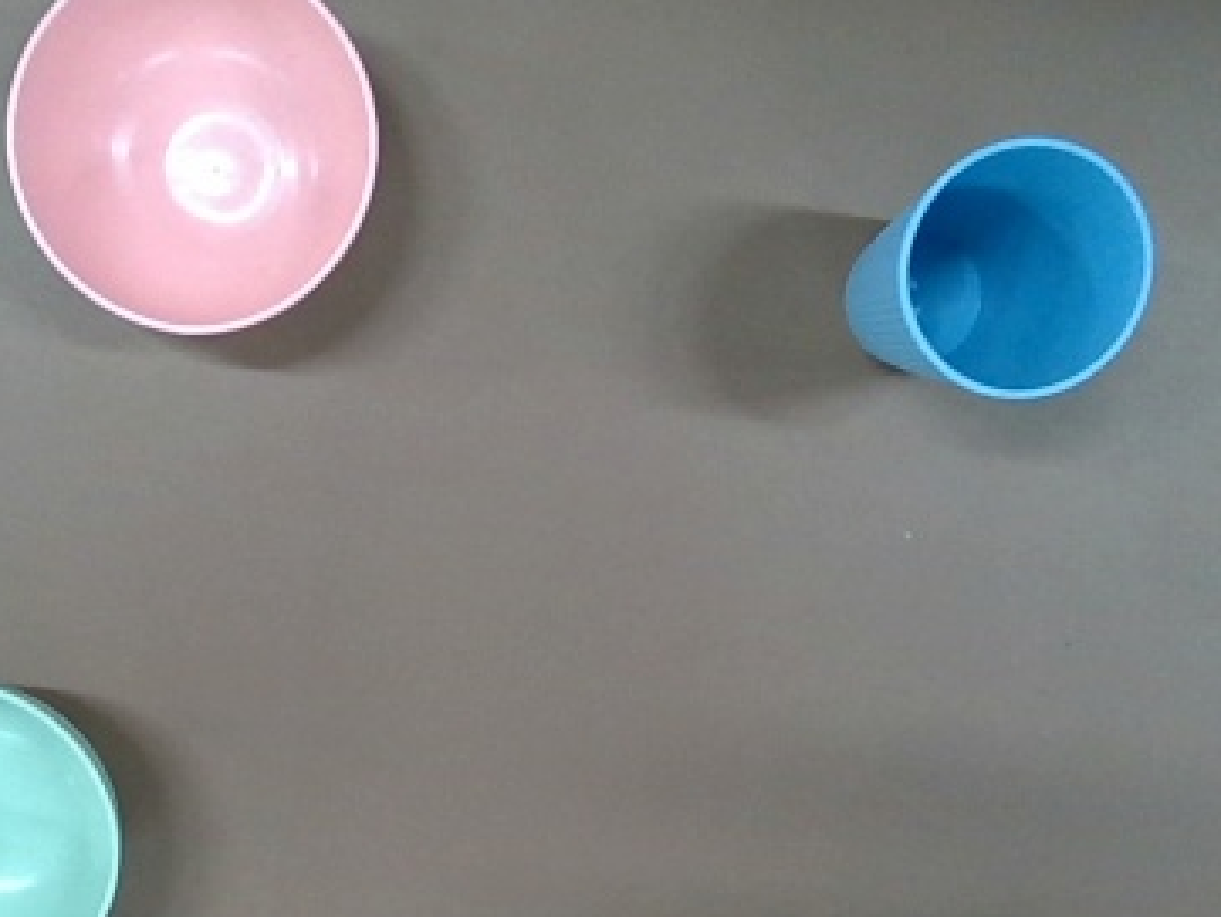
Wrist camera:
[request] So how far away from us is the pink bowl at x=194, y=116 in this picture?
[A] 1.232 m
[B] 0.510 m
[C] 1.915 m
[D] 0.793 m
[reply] B
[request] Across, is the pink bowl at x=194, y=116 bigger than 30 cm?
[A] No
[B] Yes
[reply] A
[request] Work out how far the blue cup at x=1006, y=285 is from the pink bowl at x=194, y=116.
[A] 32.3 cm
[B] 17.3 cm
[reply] A
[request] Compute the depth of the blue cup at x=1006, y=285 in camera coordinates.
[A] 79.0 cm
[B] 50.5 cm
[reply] B
